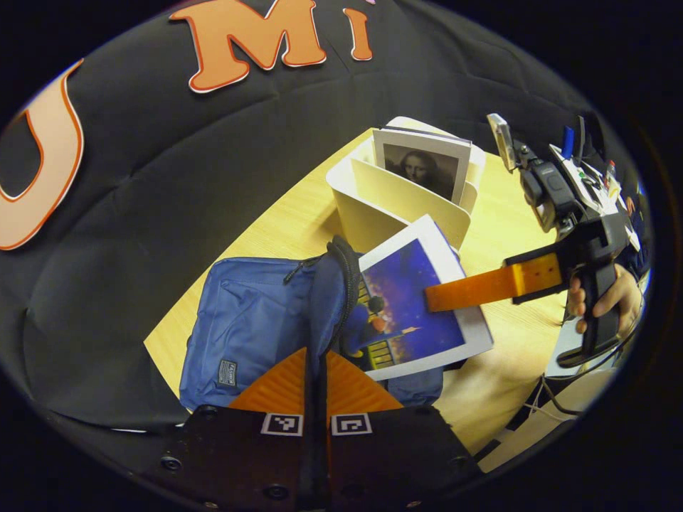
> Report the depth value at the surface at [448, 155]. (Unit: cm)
29 cm
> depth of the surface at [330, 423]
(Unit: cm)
6 cm
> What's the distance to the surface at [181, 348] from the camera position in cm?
37 cm
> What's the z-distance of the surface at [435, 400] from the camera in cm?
26 cm
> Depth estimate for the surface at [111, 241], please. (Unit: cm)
23 cm
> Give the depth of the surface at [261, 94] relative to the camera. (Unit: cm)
33 cm
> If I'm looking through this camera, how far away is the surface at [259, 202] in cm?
52 cm
